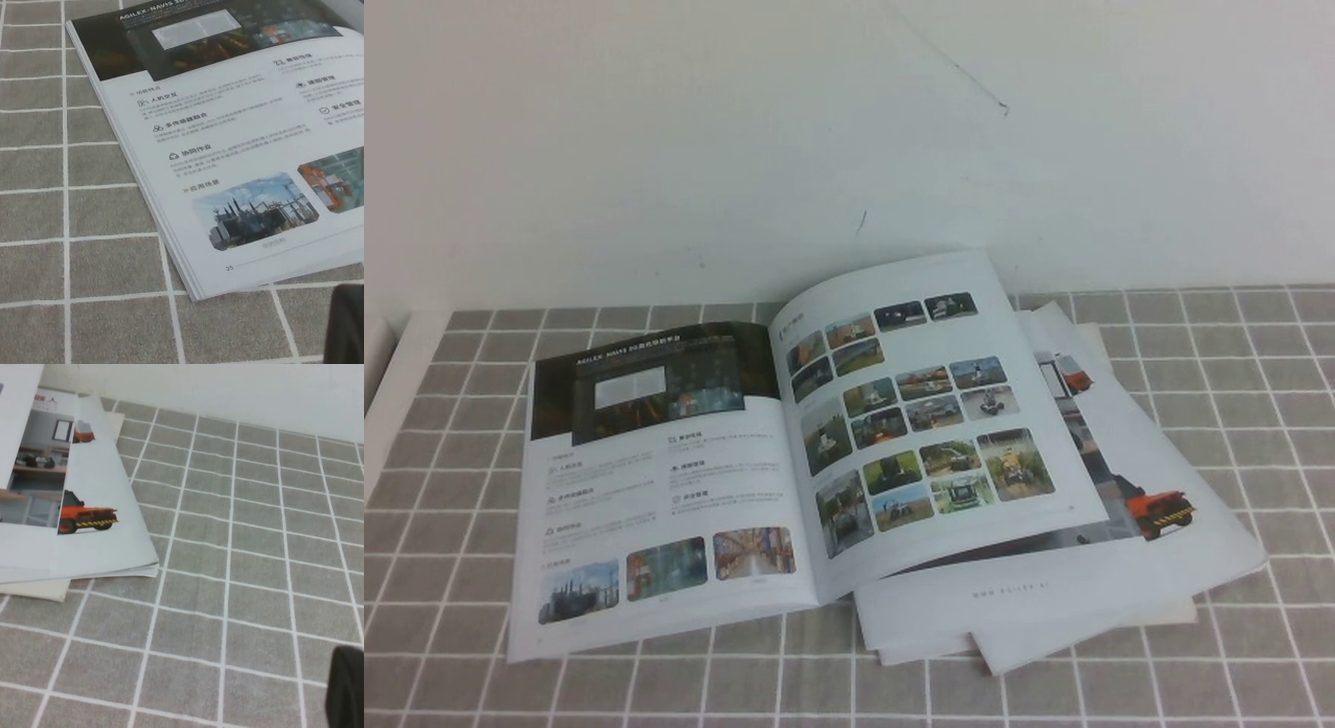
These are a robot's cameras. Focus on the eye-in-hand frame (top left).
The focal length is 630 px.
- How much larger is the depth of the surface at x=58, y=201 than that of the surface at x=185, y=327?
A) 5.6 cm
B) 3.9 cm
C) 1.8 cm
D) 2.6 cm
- A) 5.6 cm
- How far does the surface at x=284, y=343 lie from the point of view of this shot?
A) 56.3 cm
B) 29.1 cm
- B) 29.1 cm
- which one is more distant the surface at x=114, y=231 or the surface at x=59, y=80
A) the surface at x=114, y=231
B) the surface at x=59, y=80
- B) the surface at x=59, y=80
